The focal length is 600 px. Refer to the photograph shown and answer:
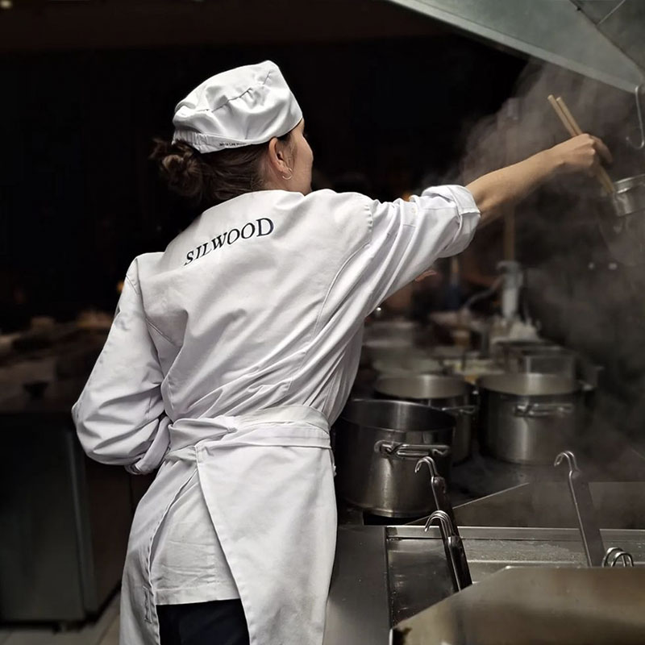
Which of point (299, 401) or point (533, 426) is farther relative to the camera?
point (533, 426)

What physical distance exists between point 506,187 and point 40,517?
208 centimetres

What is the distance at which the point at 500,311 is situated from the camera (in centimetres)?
341

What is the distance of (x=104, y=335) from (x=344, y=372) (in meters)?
2.65

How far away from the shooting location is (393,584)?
104cm

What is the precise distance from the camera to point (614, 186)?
108 cm

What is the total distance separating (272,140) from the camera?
1.00 meters

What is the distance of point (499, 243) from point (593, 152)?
287 centimetres

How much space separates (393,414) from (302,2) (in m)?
2.59

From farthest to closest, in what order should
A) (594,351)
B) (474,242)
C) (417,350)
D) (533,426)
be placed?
(474,242)
(417,350)
(594,351)
(533,426)

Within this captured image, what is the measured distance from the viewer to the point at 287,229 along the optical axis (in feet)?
3.12

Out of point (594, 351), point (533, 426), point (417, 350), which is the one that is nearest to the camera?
point (533, 426)

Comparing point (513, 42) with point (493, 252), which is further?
point (493, 252)

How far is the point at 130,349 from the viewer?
41.4 inches

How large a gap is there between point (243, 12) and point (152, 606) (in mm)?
3150

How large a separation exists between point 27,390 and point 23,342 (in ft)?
1.71

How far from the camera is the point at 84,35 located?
3.46 metres

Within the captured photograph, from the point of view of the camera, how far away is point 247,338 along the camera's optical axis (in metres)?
0.94

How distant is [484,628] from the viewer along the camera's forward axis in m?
0.72

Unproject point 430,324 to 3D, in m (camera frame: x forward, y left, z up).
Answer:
(3.68, -0.66, -0.01)

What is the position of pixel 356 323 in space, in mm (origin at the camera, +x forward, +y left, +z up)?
(1003, -57, -2)

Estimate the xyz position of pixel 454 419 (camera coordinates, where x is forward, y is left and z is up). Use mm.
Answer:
(1339, -294, -217)
